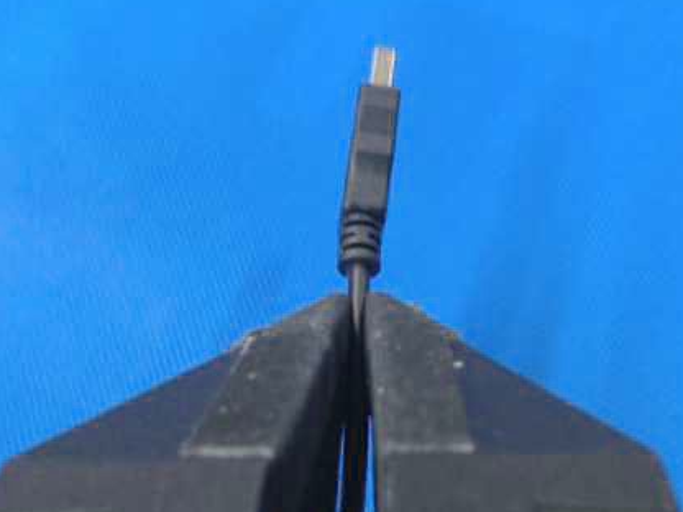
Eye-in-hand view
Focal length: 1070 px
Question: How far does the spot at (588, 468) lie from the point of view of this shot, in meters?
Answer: Looks like 0.081m.

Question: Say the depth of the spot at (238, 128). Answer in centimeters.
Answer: I'd estimate 28.8cm.

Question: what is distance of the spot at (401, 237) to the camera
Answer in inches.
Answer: It's 10.7in away.

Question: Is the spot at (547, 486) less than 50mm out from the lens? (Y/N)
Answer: N.

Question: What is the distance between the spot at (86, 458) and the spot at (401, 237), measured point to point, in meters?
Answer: 0.194m

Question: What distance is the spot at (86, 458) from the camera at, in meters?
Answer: The depth is 0.082m.

